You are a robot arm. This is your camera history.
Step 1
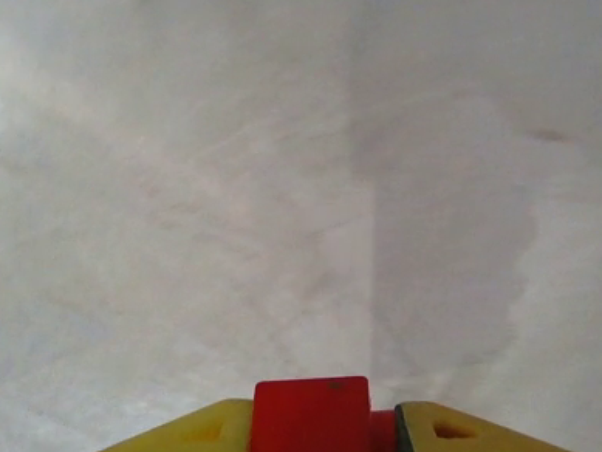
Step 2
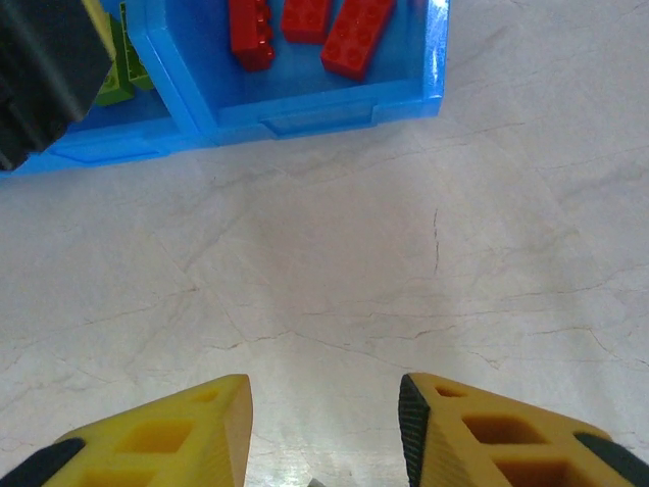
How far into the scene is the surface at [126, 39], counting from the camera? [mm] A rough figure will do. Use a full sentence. From where the picture was taken, the surface at [126, 39] is about 305 mm away.
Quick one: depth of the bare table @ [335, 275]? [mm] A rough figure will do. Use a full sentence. The estimated depth of the bare table @ [335, 275] from the camera is 295 mm.
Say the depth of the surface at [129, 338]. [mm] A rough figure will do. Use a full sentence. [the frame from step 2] The z-distance from the camera to the surface at [129, 338] is 319 mm.
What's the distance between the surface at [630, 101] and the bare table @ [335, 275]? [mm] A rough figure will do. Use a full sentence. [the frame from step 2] The straight-line distance between the surface at [630, 101] and the bare table @ [335, 275] is 231 mm.
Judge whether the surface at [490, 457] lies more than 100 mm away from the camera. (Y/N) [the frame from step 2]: N
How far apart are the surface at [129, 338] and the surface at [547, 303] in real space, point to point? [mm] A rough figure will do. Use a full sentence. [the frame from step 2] The actual distance between the surface at [129, 338] and the surface at [547, 303] is close to 314 mm.
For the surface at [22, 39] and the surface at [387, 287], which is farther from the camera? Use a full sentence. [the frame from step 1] As for the surface at [22, 39] and the surface at [387, 287], the farther away is the surface at [387, 287].
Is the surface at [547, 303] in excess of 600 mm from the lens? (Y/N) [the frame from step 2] N
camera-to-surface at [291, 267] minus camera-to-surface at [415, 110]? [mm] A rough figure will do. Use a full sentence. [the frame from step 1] Seen from the camera, the surface at [291, 267] lies further off than the surface at [415, 110] by about 20 mm.
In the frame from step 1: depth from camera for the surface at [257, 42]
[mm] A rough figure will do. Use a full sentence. The surface at [257, 42] appears at a camera distance of 118 mm.
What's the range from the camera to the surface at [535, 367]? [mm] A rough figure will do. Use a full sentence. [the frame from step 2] The surface at [535, 367] is at a depth of 269 mm.
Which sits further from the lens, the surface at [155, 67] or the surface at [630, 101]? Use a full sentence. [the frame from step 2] Of the surface at [630, 101] and the surface at [155, 67], the one with the larger depth is the surface at [630, 101].
